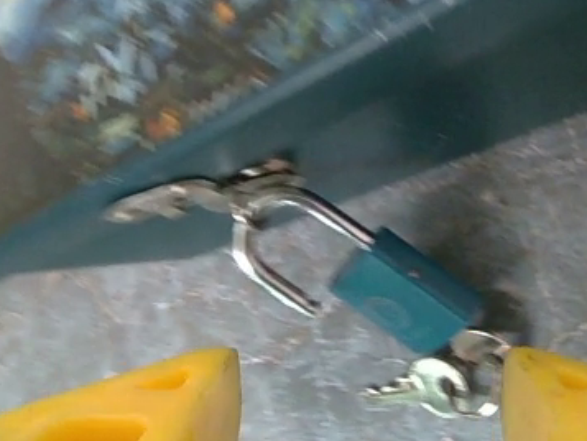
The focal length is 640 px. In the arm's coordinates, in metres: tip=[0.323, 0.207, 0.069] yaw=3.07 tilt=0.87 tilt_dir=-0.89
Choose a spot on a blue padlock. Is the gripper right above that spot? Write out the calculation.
Blue padlock: at (387, 282)
Spot straight below the gripper: (527, 332)
Offset right in the picture ≈ -0.017 m
Offset up in the picture ≈ 0.011 m
Picture right, in the arm's axes = (cos(yaw), sin(yaw)) = (cos(3.07), sin(3.07)) = (-0.997, 0.072)
Picture up, in the arm's axes = (-sin(yaw), cos(yaw)) = (-0.072, -0.997)
Move = offset right × picture right + offset up × picture up = -0.017 × (-0.997, 0.072) + 0.011 × (-0.072, -0.997) = (0.016, -0.012) m
Target = tip + move = (0.323, 0.207) + (0.016, -0.012) = (0.339, 0.195) m
Length of the move = √(0.016² + (-0.012)²) = 0.02000 m
Lined up (within 0.02 m)? 0.02000 ≥ 0.02, so no
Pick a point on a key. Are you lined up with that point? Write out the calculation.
Key: at (434, 384)
Spot straight below the gripper: (527, 332)
Offset right in the picture ≈ -0.023 m
Offset up in the picture ≈ -0.014 m
Picture right, in the arm's axes = (cos(yaw), sin(yaw)) = (cos(3.07), sin(3.07)) = (-0.997, 0.072)
Picture up, in the arm's axes = (-sin(yaw), cos(yaw)) = (-0.072, -0.997)
Move = offset right × picture right + offset up × picture up = -0.023 × (-0.997, 0.072) + (-0.014) × (-0.072, -0.997) = (0.024, 0.012) m
Target = tip + move = (0.323, 0.207) + (0.024, 0.012) = (0.347, 0.219) m
Length of the move = √(0.024² + 0.012²) = 0.027 m
Lined up (within 0.02 m)? 0.027 ≥ 0.02, so no
